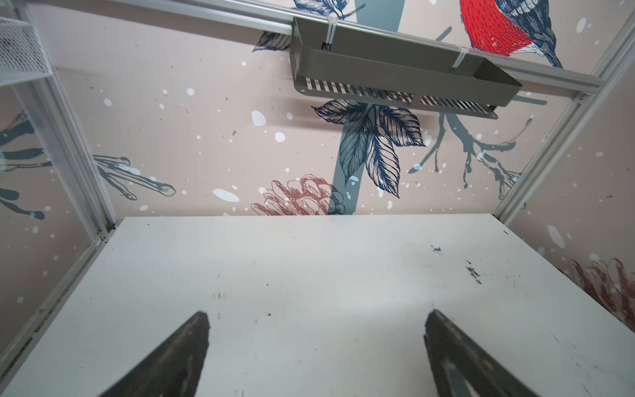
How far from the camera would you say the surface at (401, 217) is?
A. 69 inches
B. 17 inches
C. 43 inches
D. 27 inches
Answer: D. 27 inches
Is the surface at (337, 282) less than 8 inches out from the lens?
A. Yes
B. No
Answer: B. No
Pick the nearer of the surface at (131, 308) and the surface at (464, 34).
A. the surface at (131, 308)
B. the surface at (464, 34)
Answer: A. the surface at (131, 308)
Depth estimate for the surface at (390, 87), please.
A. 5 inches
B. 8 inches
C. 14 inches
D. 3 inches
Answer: C. 14 inches
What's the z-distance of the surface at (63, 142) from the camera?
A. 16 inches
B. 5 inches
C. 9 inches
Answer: A. 16 inches
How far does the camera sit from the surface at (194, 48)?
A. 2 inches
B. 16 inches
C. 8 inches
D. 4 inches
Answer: B. 16 inches
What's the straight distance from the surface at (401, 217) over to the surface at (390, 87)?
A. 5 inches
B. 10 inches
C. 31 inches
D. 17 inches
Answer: D. 17 inches
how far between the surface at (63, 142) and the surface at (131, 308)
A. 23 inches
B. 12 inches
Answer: B. 12 inches
